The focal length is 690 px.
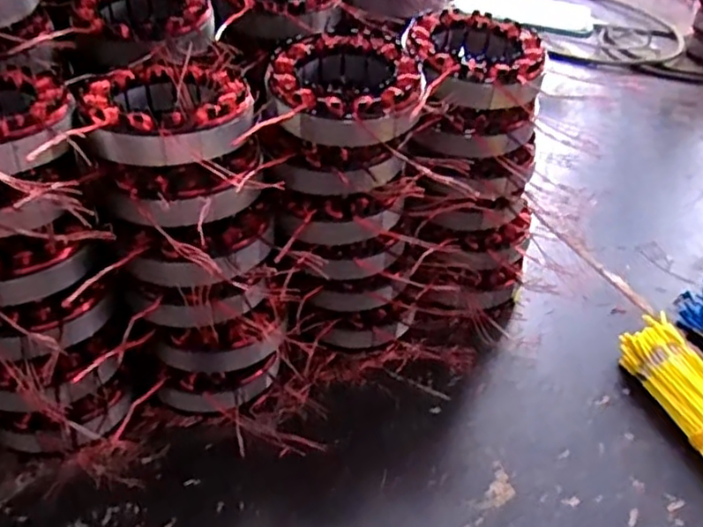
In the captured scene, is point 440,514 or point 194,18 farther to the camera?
point 194,18

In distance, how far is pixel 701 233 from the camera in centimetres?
60.4

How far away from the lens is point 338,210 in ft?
1.286

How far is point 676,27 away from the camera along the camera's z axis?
3.294 feet

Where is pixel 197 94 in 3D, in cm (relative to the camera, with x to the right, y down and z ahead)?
(-8.6, -9.4, 38.1)

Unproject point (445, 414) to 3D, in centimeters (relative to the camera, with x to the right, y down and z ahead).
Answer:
(6.0, 9.7, 43.8)

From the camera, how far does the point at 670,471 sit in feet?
1.356

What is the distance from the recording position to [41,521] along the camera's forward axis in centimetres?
36.2

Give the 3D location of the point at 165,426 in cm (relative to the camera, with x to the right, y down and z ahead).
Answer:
(-11.3, 9.9, 41.5)

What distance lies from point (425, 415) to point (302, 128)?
19.7cm

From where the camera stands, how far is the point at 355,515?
37.9cm

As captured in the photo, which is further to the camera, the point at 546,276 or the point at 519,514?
the point at 546,276

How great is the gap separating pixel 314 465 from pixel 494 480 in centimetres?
10.6

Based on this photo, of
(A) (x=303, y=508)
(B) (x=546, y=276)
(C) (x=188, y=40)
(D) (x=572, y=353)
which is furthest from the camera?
(B) (x=546, y=276)

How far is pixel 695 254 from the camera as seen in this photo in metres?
0.577

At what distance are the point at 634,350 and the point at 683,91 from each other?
522 mm

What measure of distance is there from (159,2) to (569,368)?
0.379 metres

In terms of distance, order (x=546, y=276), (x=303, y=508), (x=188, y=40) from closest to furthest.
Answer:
(x=303, y=508) < (x=188, y=40) < (x=546, y=276)

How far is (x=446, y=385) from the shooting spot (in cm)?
45.7

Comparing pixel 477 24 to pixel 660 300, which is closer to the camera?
pixel 477 24

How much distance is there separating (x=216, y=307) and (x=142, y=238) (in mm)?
55

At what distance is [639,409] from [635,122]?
42.4cm

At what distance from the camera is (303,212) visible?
1.283 feet
